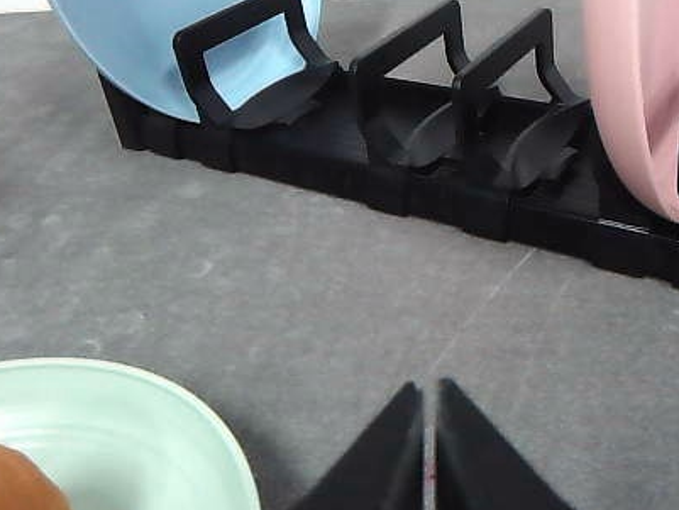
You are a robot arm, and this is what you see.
Input: Depth to the spot at pixel 590,482, please. Roughly is fine.
Output: roughly 24 cm
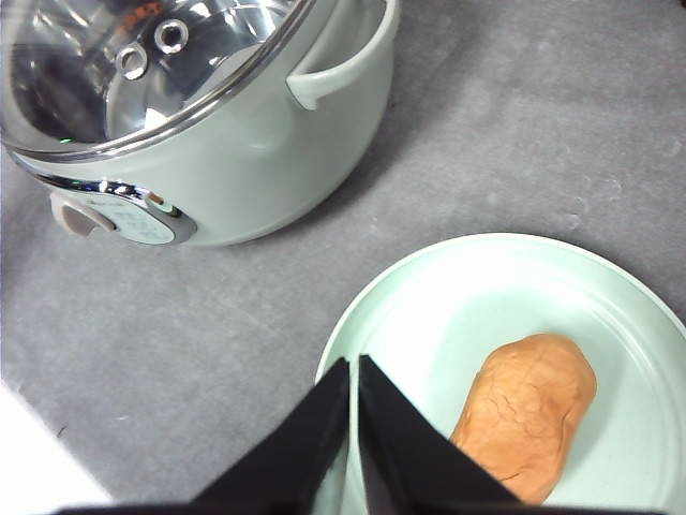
Input: Depth to the spot at pixel 659,219, please. Roughly is fine.
Output: roughly 28 cm
